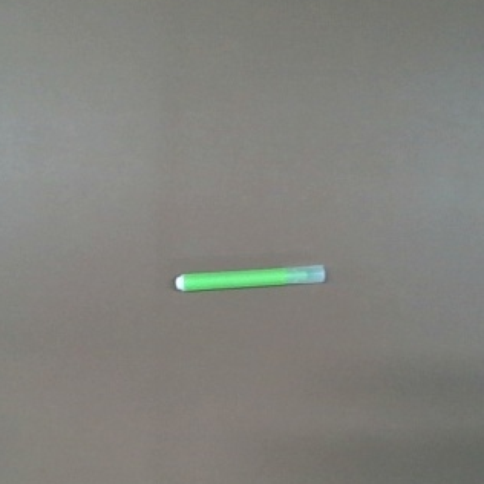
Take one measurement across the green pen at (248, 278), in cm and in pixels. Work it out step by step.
Actual span ≈ 13.6 cm
Opposite edges: (175, 283), (325, 273)
Span in the image = sqrt((325 - 175)^2 + (283 - 273)^2) = 150 px
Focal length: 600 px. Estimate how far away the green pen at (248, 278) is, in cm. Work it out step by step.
Distance = focal length * actual span / span in the image = 600 * 13.6 / 150 = 54.4 cm
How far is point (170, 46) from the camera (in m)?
0.52
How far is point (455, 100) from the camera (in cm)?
50.7
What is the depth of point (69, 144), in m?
0.54
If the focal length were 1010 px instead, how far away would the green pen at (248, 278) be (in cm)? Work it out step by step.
Distance = focal length * actual span / span in the image = 1010 * 13.6 / 150 = 91.6 cm
